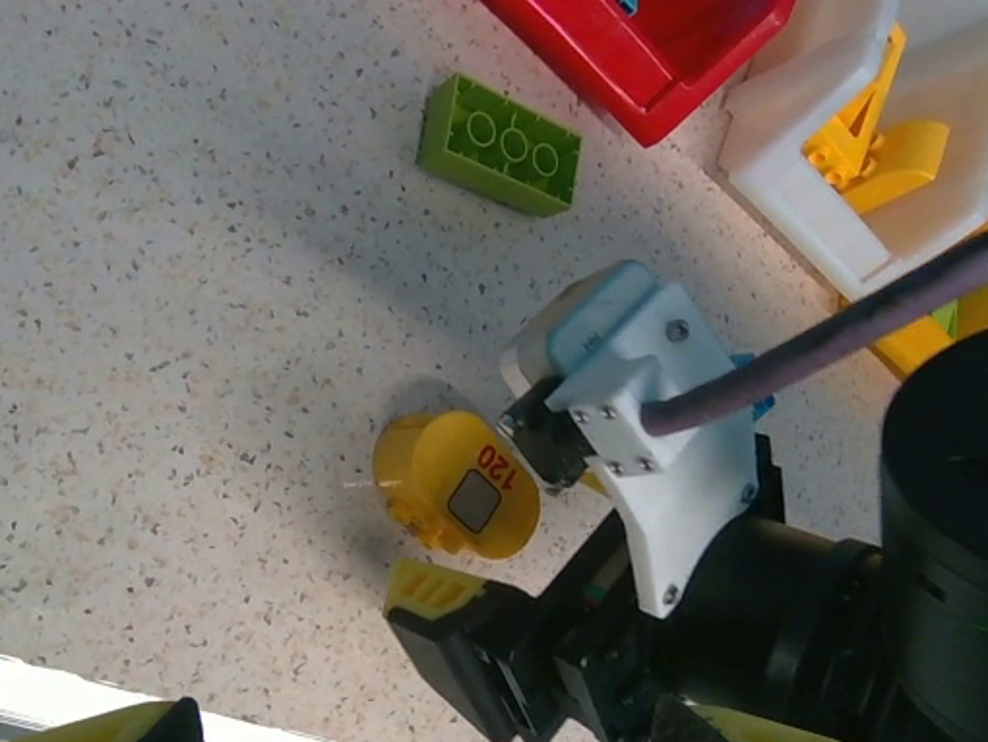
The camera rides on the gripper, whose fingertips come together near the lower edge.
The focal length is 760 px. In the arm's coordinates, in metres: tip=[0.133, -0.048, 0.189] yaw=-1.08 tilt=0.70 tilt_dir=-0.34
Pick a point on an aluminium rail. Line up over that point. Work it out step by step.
Aluminium rail: at (12, 688)
Going straight down, the gripper lands at: (140, 557)
Error right in the picture ~ -0.038 m
Error up in the picture ~ -0.039 m
Picture right, in the arm's axes = (cos(yaw), sin(yaw)) = (cos(-1.08), sin(-1.08)) = (0.471, -0.882)
Picture up, in the arm's axes = (-sin(yaw), cos(yaw)) = (0.882, 0.471)
Move = error right * picture right + error up * picture up = -0.038 * (0.471, -0.882) + (-0.039) * (0.882, 0.471) = (-0.052, 0.015) m
New position = tip + move = (0.133, -0.048) + (-0.052, 0.015) = (0.081, -0.033) m
Distance to move = sqrt((-0.052)**2 + 0.015**2) = 0.054 m
Lined up already (within 0.02 m)? 0.054 >= 0.02, so no
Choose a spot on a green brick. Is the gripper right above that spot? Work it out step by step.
Green brick: at (500, 146)
Going straight down, the gripper lands at: (140, 557)
Error right in the picture ~ 0.131 m
Error up in the picture ~ 0.153 m
Picture right, in the arm's axes = (cos(yaw), sin(yaw)) = (cos(-1.08), sin(-1.08)) = (0.471, -0.882)
Picture up, in the arm's axes = (-sin(yaw), cos(yaw)) = (0.882, 0.471)
Move = error right * picture right + error up * picture up = 0.131 * (0.471, -0.882) + 0.153 * (0.882, 0.471) = (0.197, -0.043) m
New position = tip + move = (0.133, -0.048) + (0.197, -0.043) = (0.330, -0.091) m
Distance to move = sqrt(0.197**2 + (-0.043)**2) = 0.202 m
Lined up (within 0.02 m)? 0.202 >= 0.02, so no
